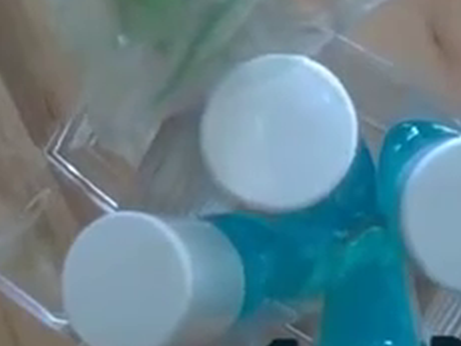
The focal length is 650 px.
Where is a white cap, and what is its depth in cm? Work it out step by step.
Location: (278, 123)
Edges: (200, 133), (358, 133)
Size in the image = 358 − 200 = 158 px
Physical size ≈ 2.4 cm
Distance = focal length × physical size / size in the image = 650 × 2.4 / 158 = 9.9 cm
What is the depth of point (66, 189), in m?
0.196
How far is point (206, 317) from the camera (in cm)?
9.9
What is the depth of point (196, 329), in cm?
9.7
